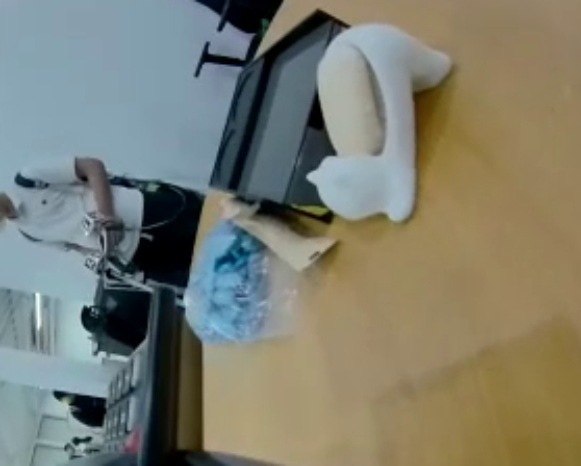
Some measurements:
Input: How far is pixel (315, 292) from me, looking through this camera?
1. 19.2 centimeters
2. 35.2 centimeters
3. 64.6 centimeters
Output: 2. 35.2 centimeters
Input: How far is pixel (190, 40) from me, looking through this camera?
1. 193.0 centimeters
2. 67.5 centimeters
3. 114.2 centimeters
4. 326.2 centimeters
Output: 1. 193.0 centimeters
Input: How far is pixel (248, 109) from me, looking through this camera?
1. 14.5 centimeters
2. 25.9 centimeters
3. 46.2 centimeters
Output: 3. 46.2 centimeters
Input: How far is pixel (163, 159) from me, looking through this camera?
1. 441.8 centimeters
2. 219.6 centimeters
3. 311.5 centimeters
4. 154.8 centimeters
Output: 2. 219.6 centimeters
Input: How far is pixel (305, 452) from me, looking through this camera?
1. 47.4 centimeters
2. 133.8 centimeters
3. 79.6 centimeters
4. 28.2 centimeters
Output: 4. 28.2 centimeters
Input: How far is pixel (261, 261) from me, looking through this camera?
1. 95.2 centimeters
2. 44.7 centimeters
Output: 2. 44.7 centimeters
